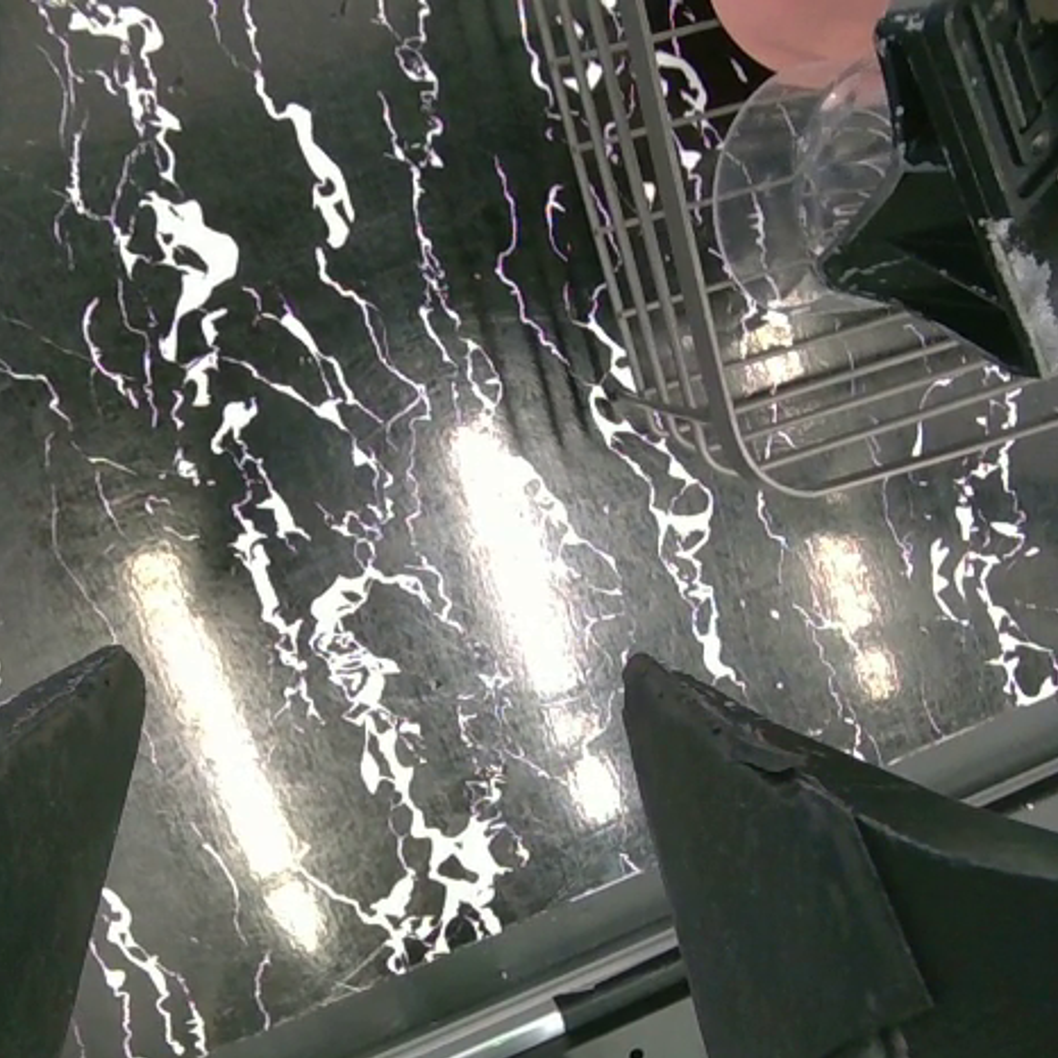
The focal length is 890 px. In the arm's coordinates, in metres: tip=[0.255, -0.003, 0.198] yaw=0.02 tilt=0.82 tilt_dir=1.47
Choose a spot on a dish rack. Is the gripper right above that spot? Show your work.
Dish rack: at (811, 402)
Where the gripper would land: (325, 575)
Error right in the image ≈ 0.195 m
Error up in the image ≈ 0.071 m
Image right, in the arm's axes = (cos(yaw), sin(yaw)) = (cos(0.02), sin(0.02)) = (1.000, 0.020)
Image up, in the arm's axes = (-sin(yaw), cos(yaw)) = (-0.020, 1.000)
Move = error right × image right + error up × image up = 0.195 × (1.000, 0.020) + 0.071 × (-0.020, 1.000) = (0.194, 0.075) m
New position = tip + move = (0.255, -0.003) + (0.194, 0.075) = (0.449, 0.072) m
Distance to move = √(0.194² + 0.075²) = 0.208 m
Lined up (within 0.02 m)? 0.208 ≥ 0.02, so no
